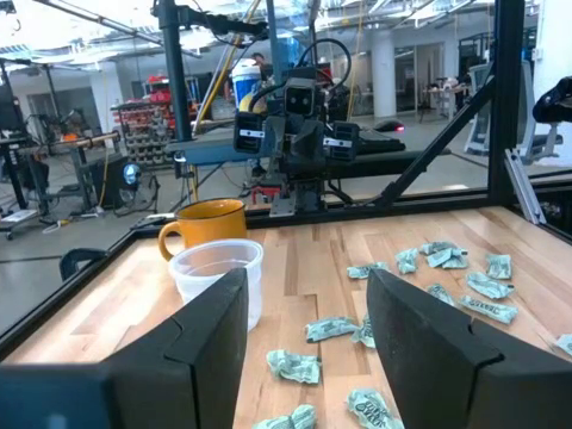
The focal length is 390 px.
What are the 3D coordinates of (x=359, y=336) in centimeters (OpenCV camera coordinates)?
(6.2, 10.4, 33.0)

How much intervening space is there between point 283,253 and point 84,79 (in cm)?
377.2

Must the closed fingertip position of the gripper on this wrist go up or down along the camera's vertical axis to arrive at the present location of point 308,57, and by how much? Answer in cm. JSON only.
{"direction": "up", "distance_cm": 25.6}

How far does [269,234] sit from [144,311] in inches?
7.92

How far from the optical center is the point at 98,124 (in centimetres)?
358.7

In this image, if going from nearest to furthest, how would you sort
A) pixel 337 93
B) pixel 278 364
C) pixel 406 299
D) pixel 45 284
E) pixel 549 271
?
pixel 406 299 → pixel 278 364 → pixel 549 271 → pixel 337 93 → pixel 45 284

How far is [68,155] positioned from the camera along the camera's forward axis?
360.2cm

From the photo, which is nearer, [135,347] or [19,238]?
[135,347]

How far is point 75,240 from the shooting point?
2.84 metres

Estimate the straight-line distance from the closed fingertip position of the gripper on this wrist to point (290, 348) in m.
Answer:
0.23

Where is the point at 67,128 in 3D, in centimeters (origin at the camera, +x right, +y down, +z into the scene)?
(-204.2, -80.5, 352.1)

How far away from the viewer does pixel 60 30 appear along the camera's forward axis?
3341 millimetres

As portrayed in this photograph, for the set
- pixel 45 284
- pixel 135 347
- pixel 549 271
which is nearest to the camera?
pixel 135 347

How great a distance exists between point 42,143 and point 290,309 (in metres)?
3.82

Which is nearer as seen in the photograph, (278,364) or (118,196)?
(278,364)

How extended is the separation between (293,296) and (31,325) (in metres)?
0.28

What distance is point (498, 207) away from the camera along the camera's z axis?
0.54 m

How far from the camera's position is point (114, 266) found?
0.50m

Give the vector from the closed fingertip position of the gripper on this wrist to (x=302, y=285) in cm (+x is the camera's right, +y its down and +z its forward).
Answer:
(1.0, 5.5, 30.1)

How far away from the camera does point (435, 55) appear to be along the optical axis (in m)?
3.20

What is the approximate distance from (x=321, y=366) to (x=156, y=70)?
12.264ft

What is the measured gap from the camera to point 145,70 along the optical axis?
351.9cm

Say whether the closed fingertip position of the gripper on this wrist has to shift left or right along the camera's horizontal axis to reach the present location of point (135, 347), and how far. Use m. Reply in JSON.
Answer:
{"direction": "left", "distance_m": 0.031}

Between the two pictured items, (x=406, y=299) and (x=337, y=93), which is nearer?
(x=406, y=299)

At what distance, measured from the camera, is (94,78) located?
3502 mm

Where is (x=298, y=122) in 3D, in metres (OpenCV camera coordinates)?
(0.017, -0.127, 0.536)

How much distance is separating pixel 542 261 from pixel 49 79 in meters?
4.09
